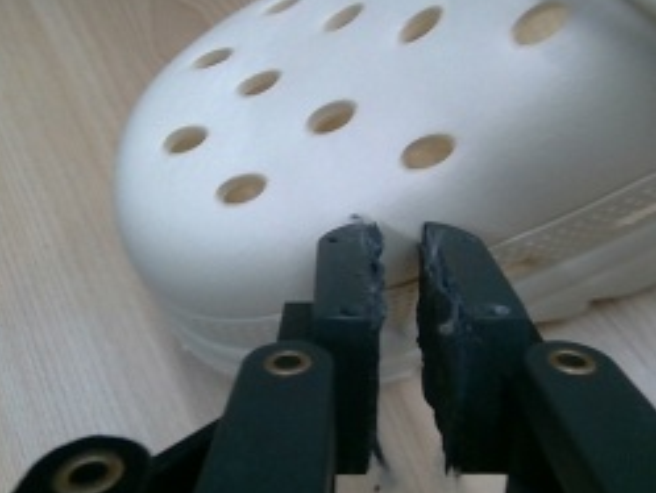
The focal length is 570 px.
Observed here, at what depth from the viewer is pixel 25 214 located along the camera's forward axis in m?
0.20

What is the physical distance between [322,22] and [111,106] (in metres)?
0.10

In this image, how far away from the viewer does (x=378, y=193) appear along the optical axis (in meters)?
0.10

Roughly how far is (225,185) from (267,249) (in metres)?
0.02

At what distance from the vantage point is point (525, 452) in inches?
2.77

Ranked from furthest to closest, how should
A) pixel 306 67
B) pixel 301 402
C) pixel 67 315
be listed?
1. pixel 67 315
2. pixel 306 67
3. pixel 301 402

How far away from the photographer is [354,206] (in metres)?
0.10

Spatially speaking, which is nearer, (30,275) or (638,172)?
(638,172)

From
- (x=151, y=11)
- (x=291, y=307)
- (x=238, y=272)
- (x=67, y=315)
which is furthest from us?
(x=151, y=11)

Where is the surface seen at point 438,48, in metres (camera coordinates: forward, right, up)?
(0.111, 0.022, 0.039)

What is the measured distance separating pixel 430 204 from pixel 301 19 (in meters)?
0.08

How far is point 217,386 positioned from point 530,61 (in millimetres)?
116

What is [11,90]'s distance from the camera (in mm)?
234

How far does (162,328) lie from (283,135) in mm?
81

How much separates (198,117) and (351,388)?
0.292 ft

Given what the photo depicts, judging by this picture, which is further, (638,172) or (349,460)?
(638,172)

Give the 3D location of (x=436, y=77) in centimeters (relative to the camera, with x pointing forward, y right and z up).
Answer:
(11.4, 2.2, 3.4)

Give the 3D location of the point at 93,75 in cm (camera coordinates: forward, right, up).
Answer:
(22.7, -9.2, 6.7)

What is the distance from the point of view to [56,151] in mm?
214

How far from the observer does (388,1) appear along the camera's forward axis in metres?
0.13

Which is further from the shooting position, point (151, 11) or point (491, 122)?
point (151, 11)

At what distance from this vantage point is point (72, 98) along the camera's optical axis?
224 millimetres

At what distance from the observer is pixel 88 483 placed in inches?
2.26
